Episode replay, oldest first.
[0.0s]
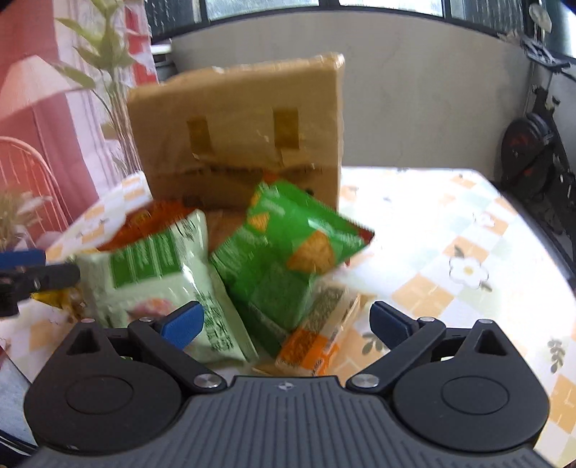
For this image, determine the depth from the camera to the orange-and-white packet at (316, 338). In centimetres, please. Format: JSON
{"value_cm": 20.7}
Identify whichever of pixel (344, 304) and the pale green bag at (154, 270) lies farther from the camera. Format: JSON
{"value": "pixel (344, 304)"}
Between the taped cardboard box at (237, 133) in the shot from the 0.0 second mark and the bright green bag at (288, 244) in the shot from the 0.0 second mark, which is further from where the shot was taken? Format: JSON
{"value": "taped cardboard box"}
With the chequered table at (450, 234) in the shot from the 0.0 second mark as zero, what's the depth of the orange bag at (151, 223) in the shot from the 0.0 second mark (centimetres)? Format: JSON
{"value_cm": -4.5}
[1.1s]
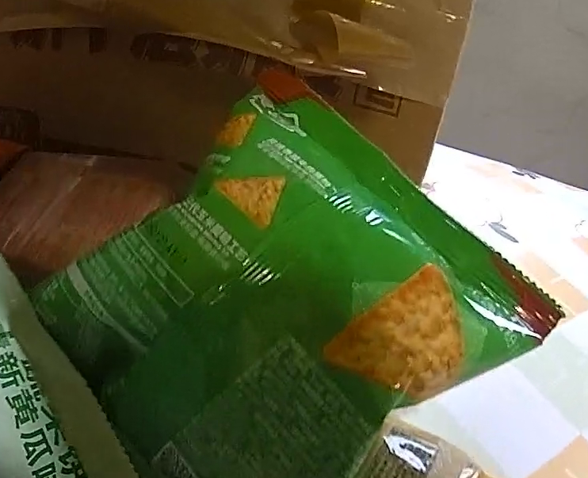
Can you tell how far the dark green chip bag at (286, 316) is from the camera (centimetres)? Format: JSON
{"value_cm": 15.4}
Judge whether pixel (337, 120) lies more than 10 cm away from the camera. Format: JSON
{"value": true}
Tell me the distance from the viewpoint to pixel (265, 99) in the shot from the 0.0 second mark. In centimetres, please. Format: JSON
{"value_cm": 26.5}
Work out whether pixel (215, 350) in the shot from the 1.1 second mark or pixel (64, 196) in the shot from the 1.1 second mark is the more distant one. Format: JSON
{"value": "pixel (64, 196) in the shot from the 1.1 second mark"}
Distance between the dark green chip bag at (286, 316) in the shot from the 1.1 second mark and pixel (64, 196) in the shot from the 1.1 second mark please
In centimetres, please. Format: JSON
{"value_cm": 12.6}
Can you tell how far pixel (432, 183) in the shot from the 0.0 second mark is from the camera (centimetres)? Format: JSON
{"value_cm": 44.7}
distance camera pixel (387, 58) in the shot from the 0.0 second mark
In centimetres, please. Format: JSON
{"value_cm": 112.9}
